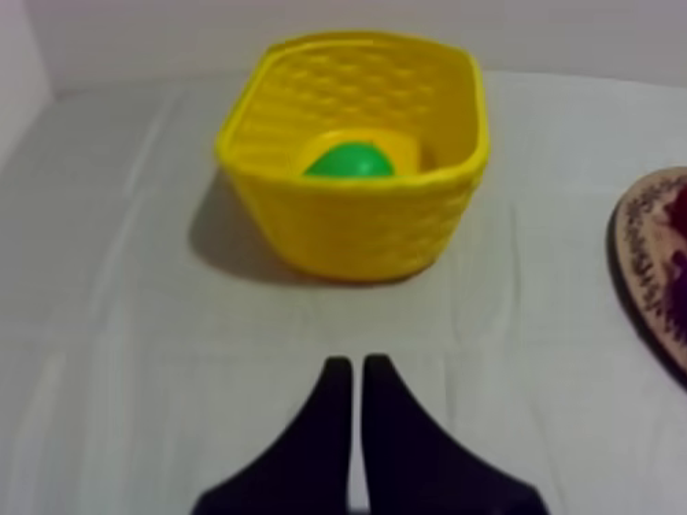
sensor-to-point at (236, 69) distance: 66.9 centimetres.
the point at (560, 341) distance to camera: 37.2 centimetres.
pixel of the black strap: No black strap in view.
